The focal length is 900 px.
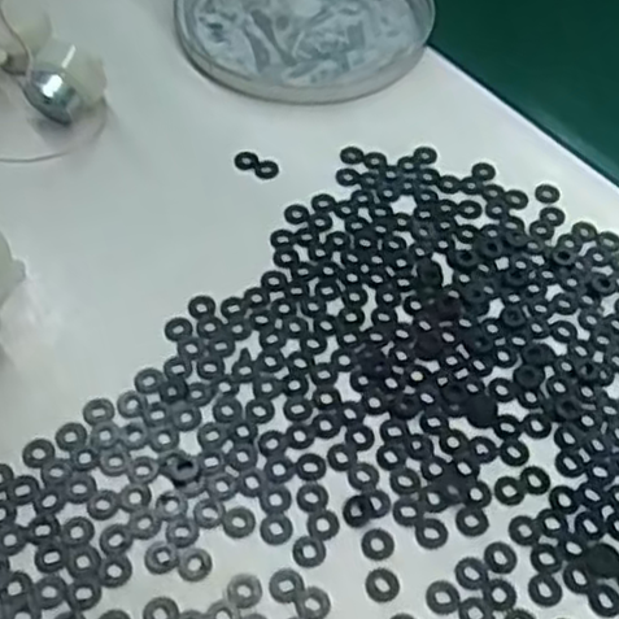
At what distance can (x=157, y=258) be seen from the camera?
14.54 inches

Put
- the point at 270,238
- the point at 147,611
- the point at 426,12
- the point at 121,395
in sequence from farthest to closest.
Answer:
the point at 426,12 → the point at 270,238 → the point at 121,395 → the point at 147,611

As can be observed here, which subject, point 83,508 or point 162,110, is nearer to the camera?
point 83,508

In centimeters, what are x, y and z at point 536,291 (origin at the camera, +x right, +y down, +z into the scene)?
(9.2, -0.7, 36.0)

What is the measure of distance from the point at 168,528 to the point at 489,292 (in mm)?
155

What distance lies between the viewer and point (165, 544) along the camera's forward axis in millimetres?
293

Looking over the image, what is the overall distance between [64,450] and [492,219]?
198mm

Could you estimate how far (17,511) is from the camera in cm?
29.9

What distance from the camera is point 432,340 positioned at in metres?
0.34

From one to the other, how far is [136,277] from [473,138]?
6.46 inches

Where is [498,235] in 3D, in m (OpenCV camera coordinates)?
(0.080, -0.031, 0.377)

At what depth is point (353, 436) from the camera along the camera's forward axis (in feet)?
1.05

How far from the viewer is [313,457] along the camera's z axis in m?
0.31

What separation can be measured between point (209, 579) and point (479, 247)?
17.3 cm

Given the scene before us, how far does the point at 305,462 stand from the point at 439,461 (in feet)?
0.15

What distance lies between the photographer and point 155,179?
39.9 centimetres

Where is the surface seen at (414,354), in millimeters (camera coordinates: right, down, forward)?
(40, 17, 340)

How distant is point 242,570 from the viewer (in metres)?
0.29

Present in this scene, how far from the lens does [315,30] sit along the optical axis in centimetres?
46.4

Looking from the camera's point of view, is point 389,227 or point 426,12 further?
point 426,12

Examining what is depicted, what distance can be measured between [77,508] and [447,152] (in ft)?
0.73

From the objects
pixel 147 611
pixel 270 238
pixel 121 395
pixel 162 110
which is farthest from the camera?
pixel 162 110
